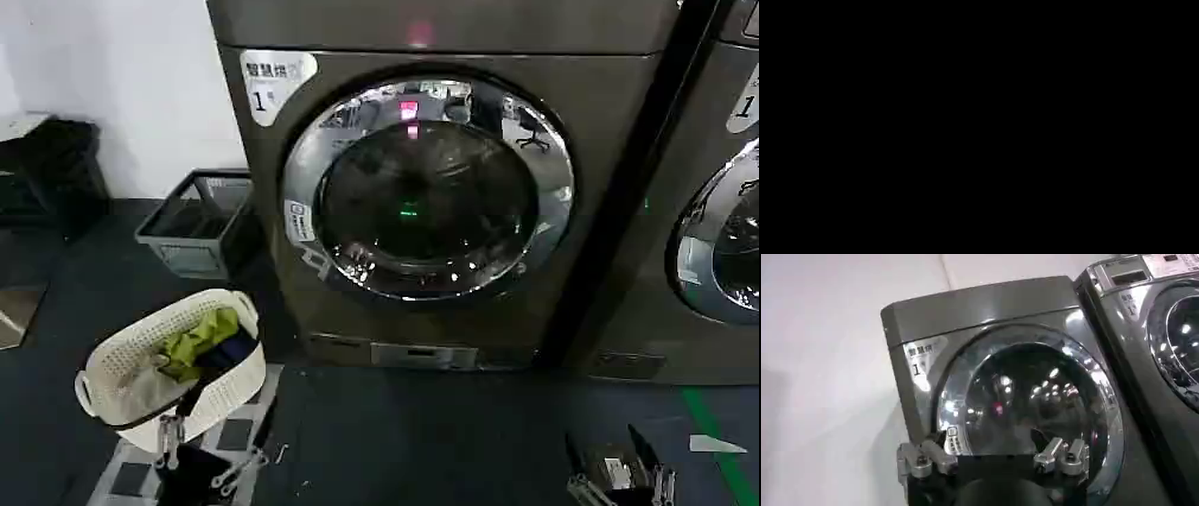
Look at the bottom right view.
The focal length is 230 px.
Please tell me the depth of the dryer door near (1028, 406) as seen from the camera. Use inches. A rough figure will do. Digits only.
26
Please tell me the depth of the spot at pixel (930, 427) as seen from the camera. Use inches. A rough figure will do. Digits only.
22
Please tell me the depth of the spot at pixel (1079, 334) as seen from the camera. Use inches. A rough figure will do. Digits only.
28
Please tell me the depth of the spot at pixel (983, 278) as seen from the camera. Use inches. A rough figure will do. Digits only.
67
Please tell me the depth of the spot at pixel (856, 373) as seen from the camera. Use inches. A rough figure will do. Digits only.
50
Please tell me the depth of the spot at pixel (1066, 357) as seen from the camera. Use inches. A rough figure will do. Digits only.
26
